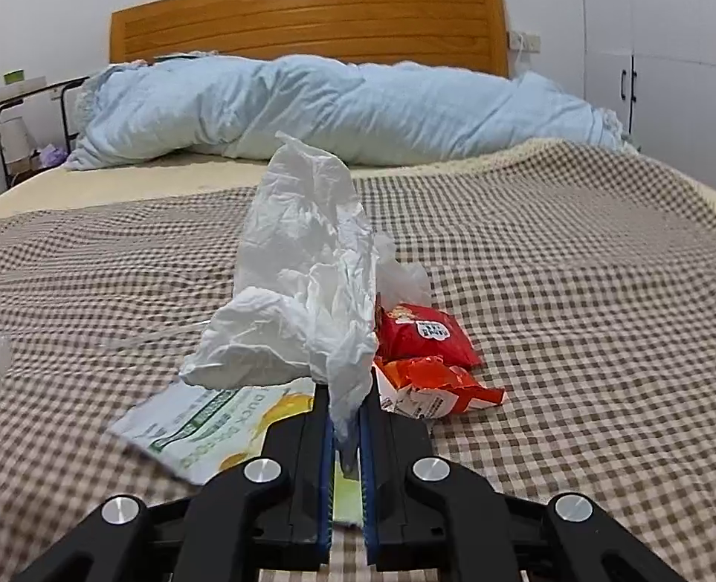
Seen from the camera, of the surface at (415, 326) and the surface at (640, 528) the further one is the surface at (415, 326).
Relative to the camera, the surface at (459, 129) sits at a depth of 81.4 cm.
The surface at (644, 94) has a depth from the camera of 138.8 cm.
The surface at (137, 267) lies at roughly 49.1 cm from the camera.
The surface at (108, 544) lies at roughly 5.6 cm from the camera.
